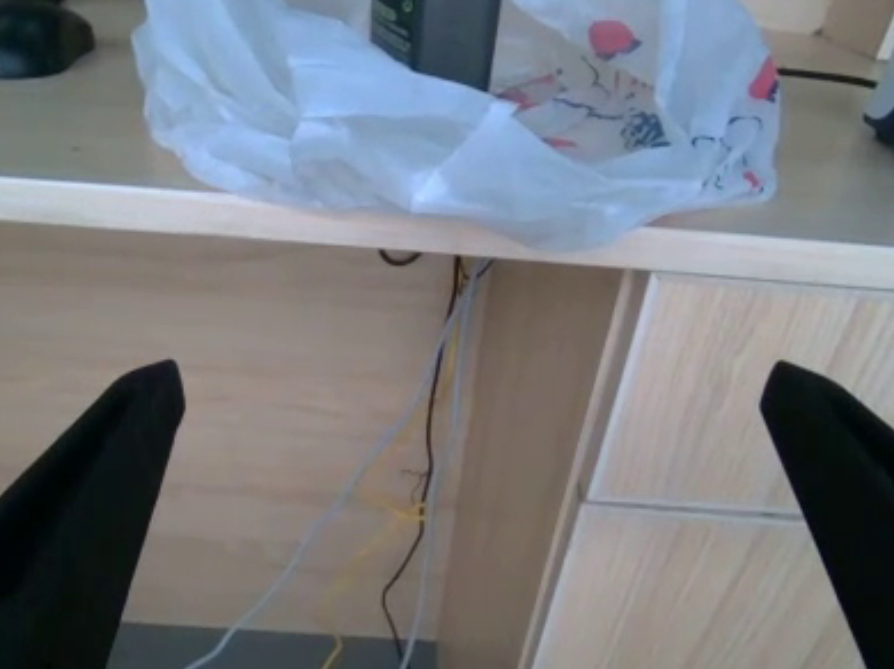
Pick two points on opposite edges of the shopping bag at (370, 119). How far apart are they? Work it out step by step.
Actual size: about 28.8 cm
Edge pixels: (145, 119), (780, 119)
Size in pixels = 780 - 145 = 635 px
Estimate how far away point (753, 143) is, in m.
0.311
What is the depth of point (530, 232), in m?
0.231
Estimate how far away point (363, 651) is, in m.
1.163
